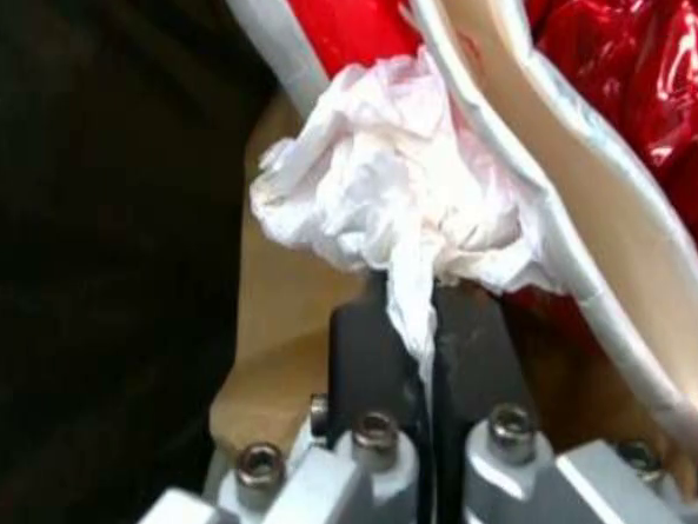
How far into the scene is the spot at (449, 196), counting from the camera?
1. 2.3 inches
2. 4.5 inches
2. 4.5 inches
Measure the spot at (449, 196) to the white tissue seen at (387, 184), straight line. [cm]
1.2 centimeters
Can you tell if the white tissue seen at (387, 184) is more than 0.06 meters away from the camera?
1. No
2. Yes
2. Yes
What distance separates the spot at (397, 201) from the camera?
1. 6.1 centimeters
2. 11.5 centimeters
2. 11.5 centimeters
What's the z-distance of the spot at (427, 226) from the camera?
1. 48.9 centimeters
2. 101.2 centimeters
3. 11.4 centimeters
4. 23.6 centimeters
3. 11.4 centimeters
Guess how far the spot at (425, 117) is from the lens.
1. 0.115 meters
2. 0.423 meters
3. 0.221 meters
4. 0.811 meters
1. 0.115 meters
